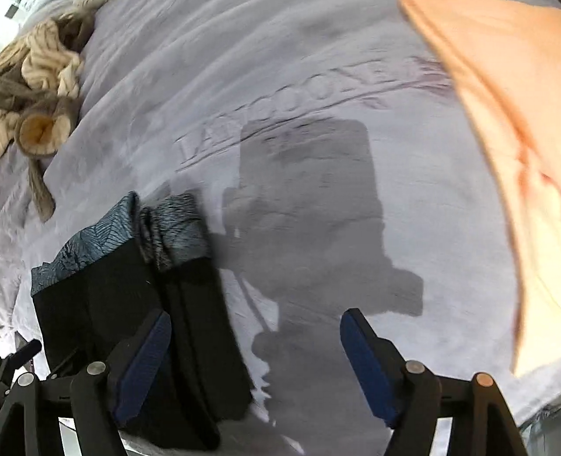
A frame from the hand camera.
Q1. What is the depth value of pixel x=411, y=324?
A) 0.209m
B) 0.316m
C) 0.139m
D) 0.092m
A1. C

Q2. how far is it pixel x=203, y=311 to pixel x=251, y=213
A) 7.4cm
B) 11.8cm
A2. A

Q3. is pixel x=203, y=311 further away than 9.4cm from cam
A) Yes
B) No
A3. A

